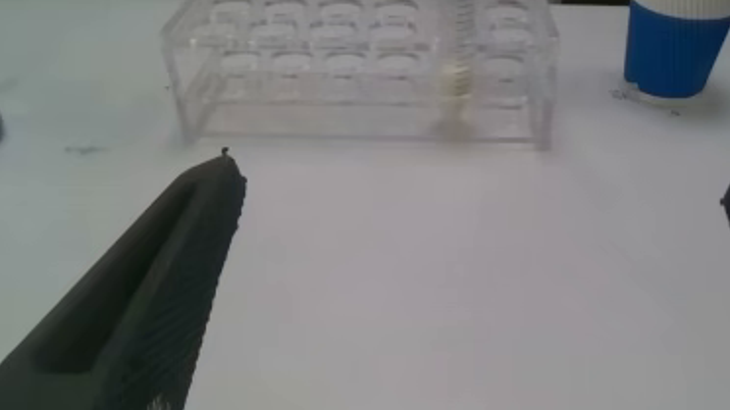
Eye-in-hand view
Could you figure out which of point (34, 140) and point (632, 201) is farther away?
point (34, 140)

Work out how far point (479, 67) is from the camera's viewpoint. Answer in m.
0.39 metres

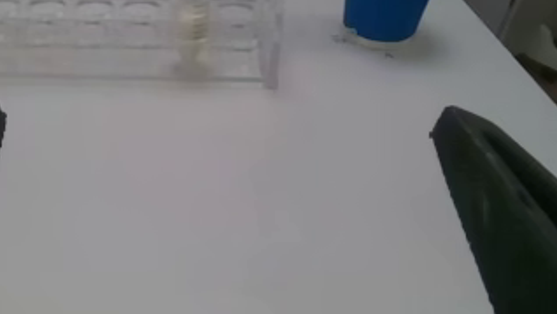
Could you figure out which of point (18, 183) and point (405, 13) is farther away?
point (405, 13)

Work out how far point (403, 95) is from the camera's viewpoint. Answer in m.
0.43 metres

